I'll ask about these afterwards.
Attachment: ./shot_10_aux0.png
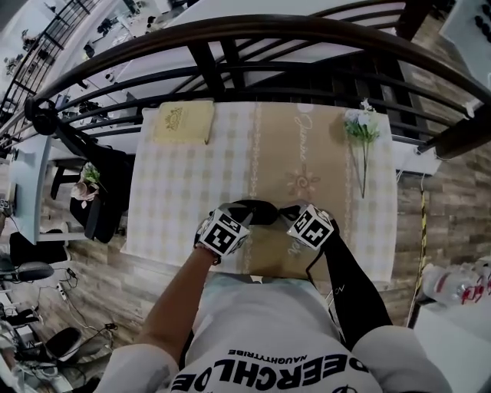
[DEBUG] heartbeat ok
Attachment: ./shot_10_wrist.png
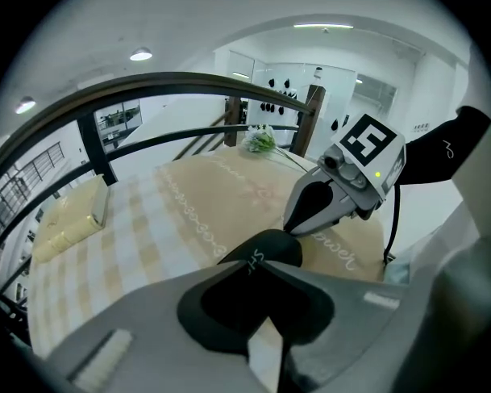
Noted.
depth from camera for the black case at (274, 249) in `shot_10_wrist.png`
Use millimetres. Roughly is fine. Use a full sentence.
The black case at (274, 249) in `shot_10_wrist.png` sits 120 millimeters from the camera.
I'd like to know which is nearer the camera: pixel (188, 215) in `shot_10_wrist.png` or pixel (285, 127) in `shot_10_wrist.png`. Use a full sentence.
Out of pixel (188, 215) in `shot_10_wrist.png` and pixel (285, 127) in `shot_10_wrist.png`, closest to the camera is pixel (188, 215) in `shot_10_wrist.png`.
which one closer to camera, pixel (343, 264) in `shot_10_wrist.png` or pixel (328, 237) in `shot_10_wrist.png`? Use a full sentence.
Between pixel (343, 264) in `shot_10_wrist.png` and pixel (328, 237) in `shot_10_wrist.png`, the one closer to the camera is pixel (343, 264) in `shot_10_wrist.png`.
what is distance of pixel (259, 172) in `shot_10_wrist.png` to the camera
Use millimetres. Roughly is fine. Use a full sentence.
The distance from the camera to pixel (259, 172) in `shot_10_wrist.png` is 344 millimeters.
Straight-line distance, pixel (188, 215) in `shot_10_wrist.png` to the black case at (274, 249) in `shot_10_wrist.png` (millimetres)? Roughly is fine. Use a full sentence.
Pixel (188, 215) in `shot_10_wrist.png` and the black case at (274, 249) in `shot_10_wrist.png` are 158 millimeters apart.
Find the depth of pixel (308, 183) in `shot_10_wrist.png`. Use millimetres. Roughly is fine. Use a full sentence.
The z-distance from the camera to pixel (308, 183) in `shot_10_wrist.png` is 172 millimeters.
